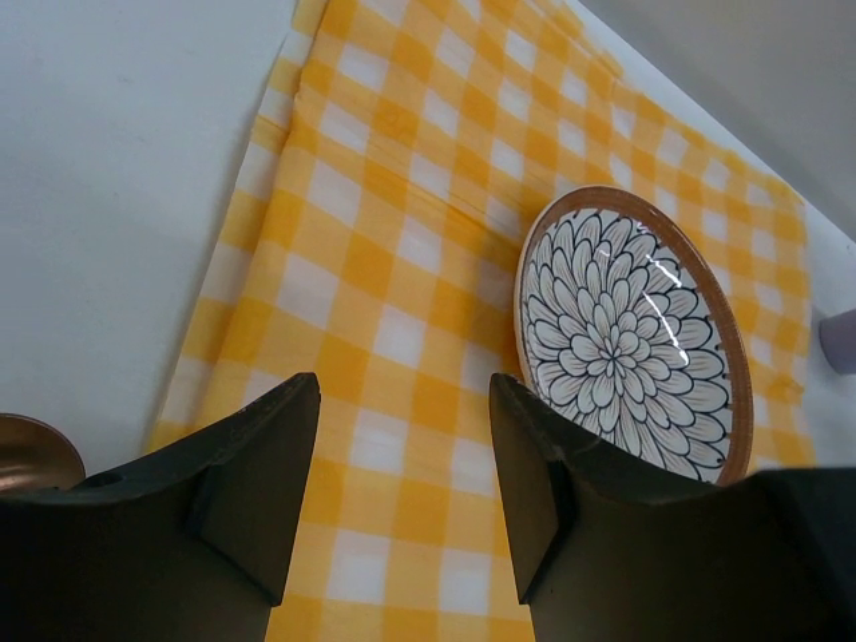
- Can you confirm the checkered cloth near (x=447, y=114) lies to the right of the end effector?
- yep
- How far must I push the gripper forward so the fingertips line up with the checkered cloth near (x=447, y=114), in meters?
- about 0.210 m
